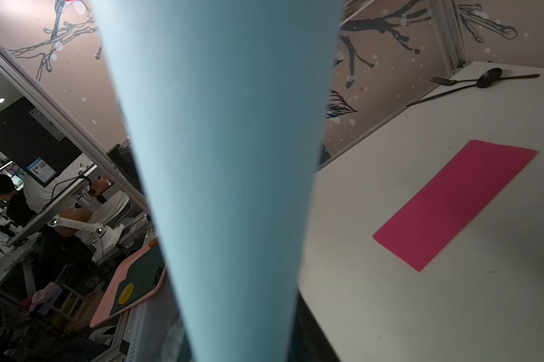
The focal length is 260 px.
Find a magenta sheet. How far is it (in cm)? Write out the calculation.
Position in the image: (454, 202)
Endpoints: (395, 254), (505, 145)
Size in the image = √((505 − 395)² + (254 − 145)²) = 155 px
Physical size ≈ 29.8 cm
Depth = focal length × physical size ÷ size in the image = 260 × 29.8 ÷ 155 = 50.0 cm
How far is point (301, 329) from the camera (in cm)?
8.5
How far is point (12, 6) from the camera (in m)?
0.61
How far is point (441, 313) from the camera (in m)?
0.38
